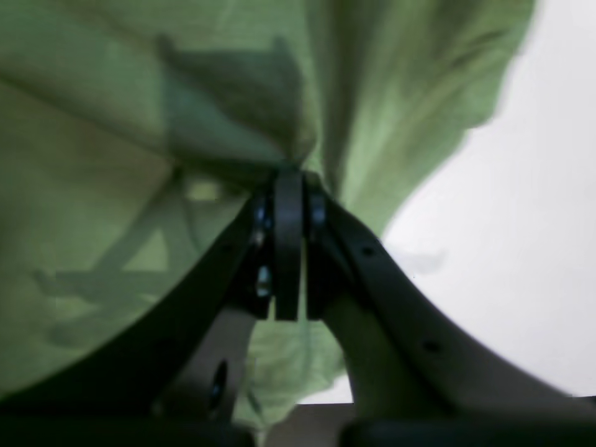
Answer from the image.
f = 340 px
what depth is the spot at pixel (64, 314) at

Roughly 14.7 centimeters from the viewpoint.

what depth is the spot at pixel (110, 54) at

Roughly 11.5 centimeters from the viewpoint.

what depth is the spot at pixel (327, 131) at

Roughly 13.3 centimeters from the viewpoint.

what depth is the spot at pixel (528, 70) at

Roughly 13.0 centimeters from the viewpoint.

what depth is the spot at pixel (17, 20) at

Roughly 10.5 centimeters from the viewpoint.

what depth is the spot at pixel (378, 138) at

Roughly 13.7 centimeters from the viewpoint.

